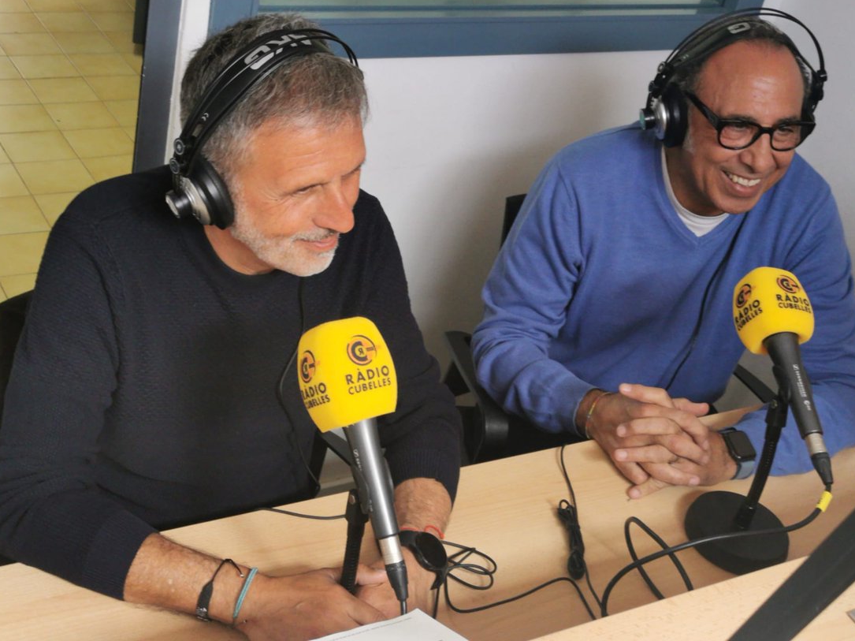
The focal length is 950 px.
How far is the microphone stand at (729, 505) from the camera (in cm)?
135.0
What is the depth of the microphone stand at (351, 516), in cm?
98.6
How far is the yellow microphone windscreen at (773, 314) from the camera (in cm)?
120.5
